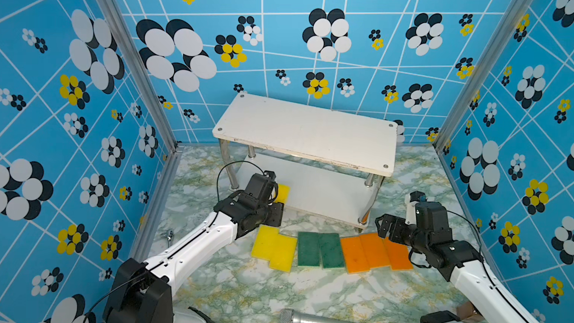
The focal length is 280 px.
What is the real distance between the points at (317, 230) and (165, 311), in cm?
61.6
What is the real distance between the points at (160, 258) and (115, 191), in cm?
53.9
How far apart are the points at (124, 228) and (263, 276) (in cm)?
49.2
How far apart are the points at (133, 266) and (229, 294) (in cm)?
46.1
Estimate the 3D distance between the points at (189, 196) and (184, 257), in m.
0.63
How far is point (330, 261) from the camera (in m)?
0.88
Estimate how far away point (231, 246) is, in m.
0.94
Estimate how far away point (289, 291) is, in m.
0.85
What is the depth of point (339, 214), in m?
0.94
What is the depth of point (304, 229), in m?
0.97
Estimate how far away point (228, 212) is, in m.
0.59
